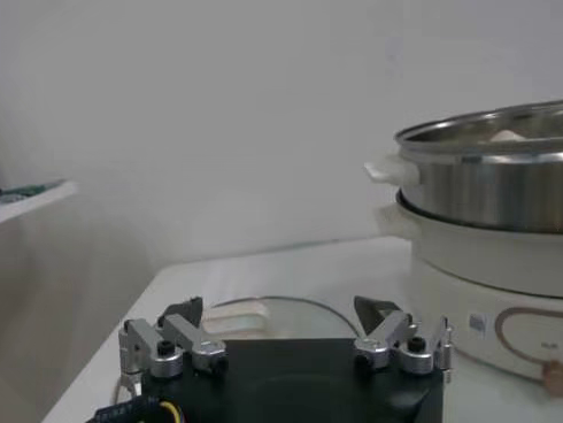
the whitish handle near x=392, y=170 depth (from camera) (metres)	0.38
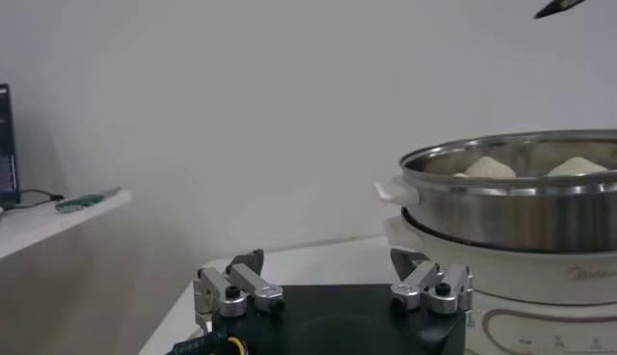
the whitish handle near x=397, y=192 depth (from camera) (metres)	0.39
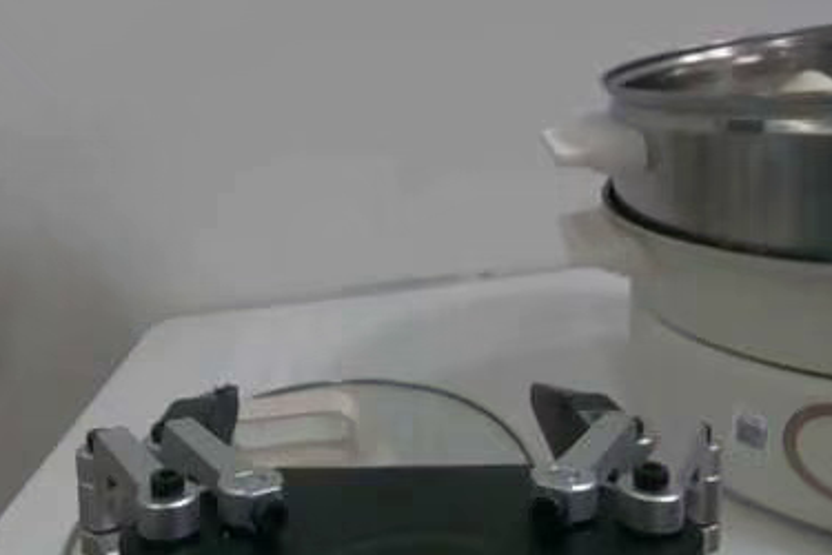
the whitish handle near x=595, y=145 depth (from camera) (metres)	0.39
